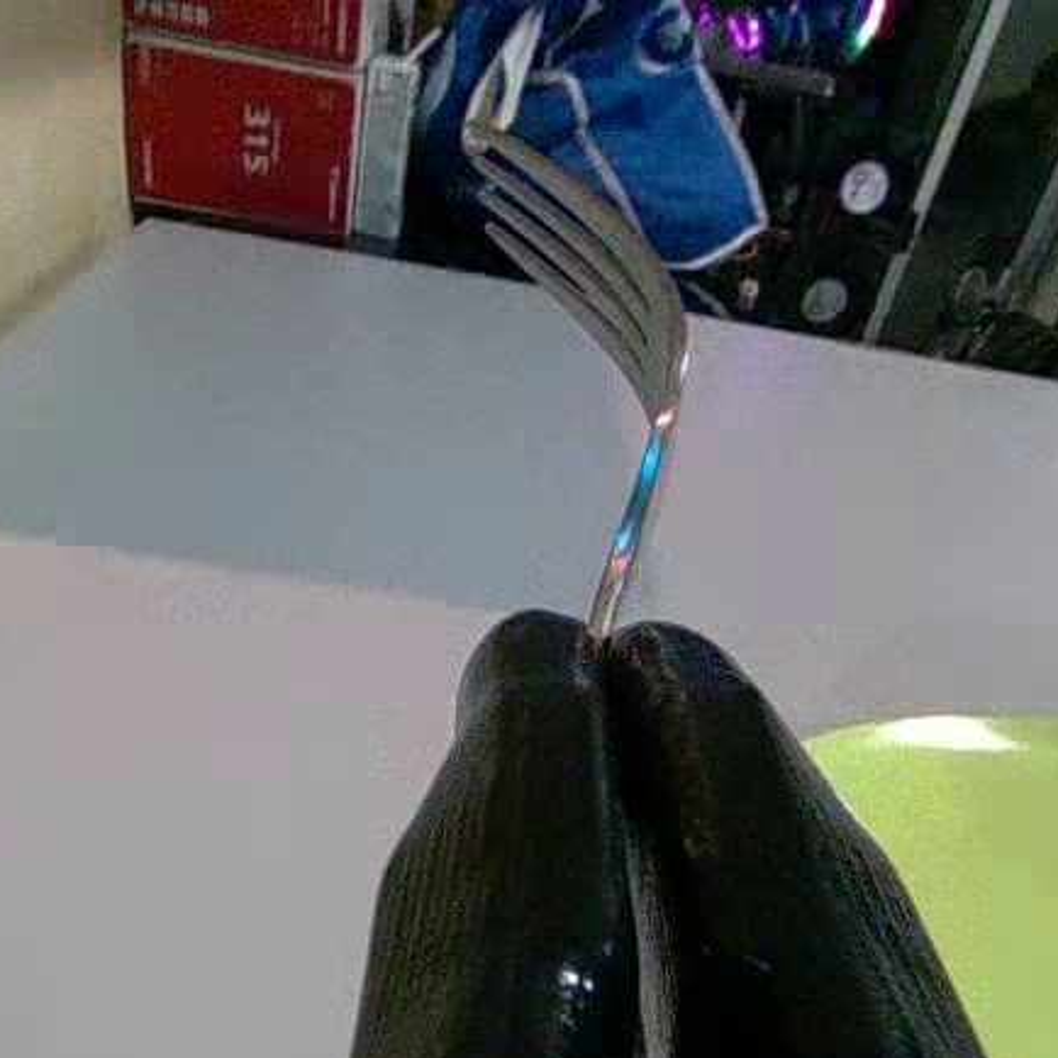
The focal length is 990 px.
the red box located at (240, 135)_width: 10.1 cm
length estimate for the red box located at (240, 135): 14.8 cm
the metal fork located at (603, 291) vs the red box located at (240, 135) farther: the red box
